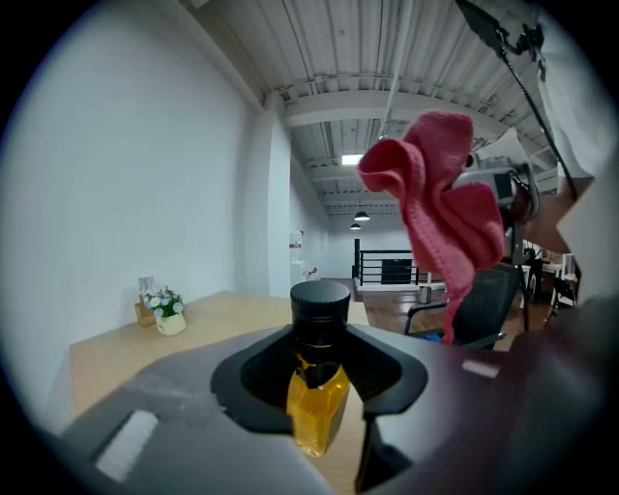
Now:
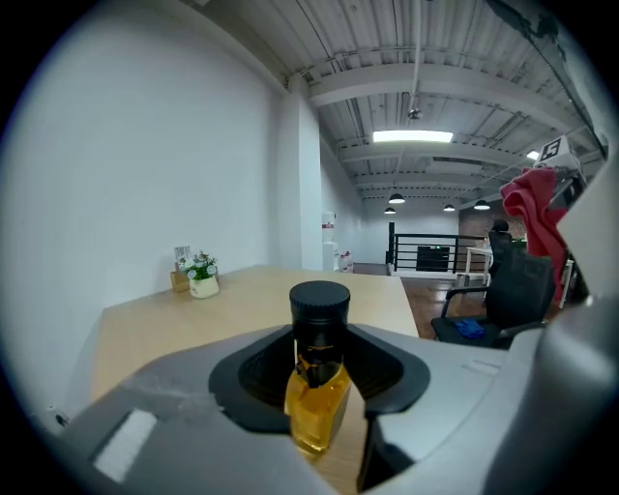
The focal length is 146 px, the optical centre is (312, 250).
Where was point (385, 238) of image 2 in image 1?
[351, 253]
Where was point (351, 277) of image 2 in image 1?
hidden
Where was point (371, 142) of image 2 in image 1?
[340, 163]
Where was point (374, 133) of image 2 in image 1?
[343, 155]
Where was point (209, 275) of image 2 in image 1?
[175, 312]
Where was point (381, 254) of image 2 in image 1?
[348, 269]
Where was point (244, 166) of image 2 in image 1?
[211, 187]
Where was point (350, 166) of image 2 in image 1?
[319, 185]
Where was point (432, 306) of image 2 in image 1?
[397, 319]
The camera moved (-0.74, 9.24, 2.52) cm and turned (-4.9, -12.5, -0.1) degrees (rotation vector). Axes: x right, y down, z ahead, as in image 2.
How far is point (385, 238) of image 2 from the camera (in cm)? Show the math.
Match in image 1: (351, 253)
Lens distortion: small
Corrected for the turn = (351, 253) rotated by (4.9, 12.5, 0.1) degrees = (388, 240)
Disparity in x = 388 - 385 = 3 px, too small to triangulate
Depth ≈ 439.2 cm
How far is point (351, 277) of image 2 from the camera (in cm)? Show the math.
Match in image 1: hidden, so can't triangulate
Depth ≈ 72.9 cm
